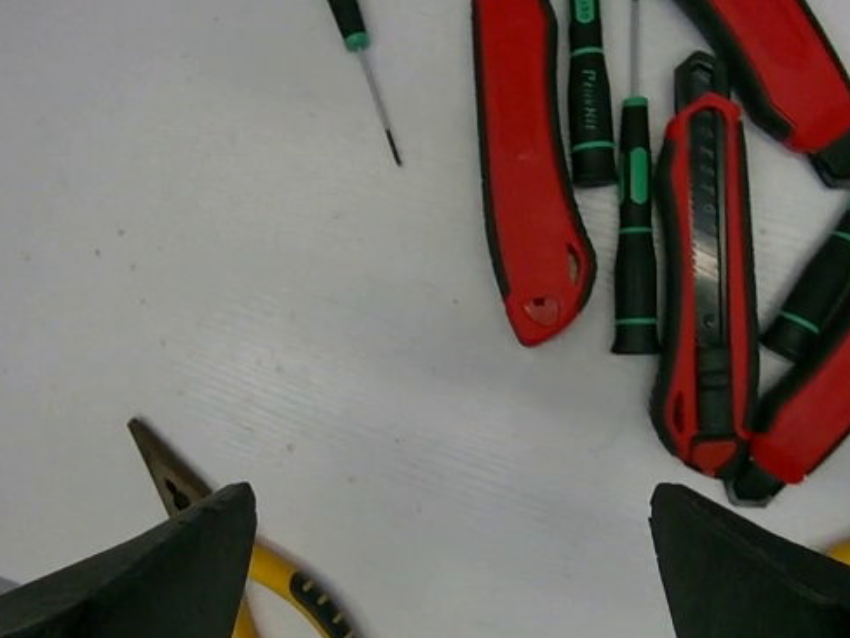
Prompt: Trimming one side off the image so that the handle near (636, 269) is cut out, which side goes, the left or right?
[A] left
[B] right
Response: [B]

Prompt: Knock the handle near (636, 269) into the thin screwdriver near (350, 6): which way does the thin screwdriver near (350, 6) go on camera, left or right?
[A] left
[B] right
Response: [A]

